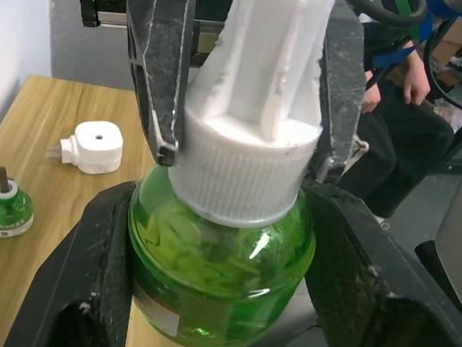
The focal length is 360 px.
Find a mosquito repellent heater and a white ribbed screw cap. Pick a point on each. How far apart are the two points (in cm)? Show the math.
Mosquito repellent heater: at (93, 146), depth: about 39.8 cm
White ribbed screw cap: at (258, 116), depth: about 5.8 cm
Difference in the image plane: about 11.4 cm
Depth difference = 39.8 - 5.8 = 34.0 cm
Straight-line distance = sqrt(difference in the image plane^2 + depth difference^2) = sqrt(11.4^2 + 34.0^2) = 35.9 cm
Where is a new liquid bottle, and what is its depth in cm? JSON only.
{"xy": [221, 260], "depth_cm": 6.6}
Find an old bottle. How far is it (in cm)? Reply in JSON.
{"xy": [6, 210], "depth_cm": 32.4}
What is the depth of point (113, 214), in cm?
7.3
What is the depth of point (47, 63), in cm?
66.8
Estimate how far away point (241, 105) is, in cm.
5.8
